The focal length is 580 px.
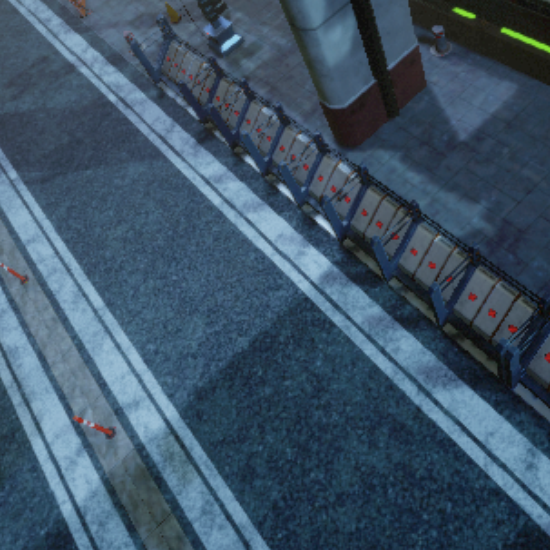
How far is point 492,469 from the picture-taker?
787 cm

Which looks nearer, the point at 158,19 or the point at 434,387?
the point at 434,387

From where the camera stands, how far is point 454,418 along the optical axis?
27.3ft

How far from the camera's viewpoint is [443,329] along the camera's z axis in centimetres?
891

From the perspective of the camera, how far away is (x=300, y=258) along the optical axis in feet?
34.5

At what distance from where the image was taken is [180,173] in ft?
41.4

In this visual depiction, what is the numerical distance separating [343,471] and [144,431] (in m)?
3.44

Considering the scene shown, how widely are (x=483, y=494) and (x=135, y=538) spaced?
5.10m

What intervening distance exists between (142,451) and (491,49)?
10.8m

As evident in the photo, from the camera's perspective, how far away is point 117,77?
49.7 feet

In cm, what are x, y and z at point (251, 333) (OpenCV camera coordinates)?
(-34, 92, 1018)

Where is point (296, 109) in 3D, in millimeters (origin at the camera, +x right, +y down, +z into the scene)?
(515, -3632, 12294)

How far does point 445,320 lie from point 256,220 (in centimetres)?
422

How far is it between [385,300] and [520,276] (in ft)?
7.10

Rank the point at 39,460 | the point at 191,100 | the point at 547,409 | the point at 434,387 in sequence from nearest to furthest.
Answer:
the point at 547,409 → the point at 434,387 → the point at 39,460 → the point at 191,100

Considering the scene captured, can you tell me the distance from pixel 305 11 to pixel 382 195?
3199 millimetres

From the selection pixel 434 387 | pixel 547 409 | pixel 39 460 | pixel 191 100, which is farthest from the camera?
pixel 191 100

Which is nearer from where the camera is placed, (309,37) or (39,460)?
(309,37)

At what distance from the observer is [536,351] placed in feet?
25.5

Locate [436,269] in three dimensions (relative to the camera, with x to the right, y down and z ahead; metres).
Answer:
(2.55, -0.12, 8.88)

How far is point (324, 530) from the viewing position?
27.4 feet

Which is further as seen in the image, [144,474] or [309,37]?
[144,474]

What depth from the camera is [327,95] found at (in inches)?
395
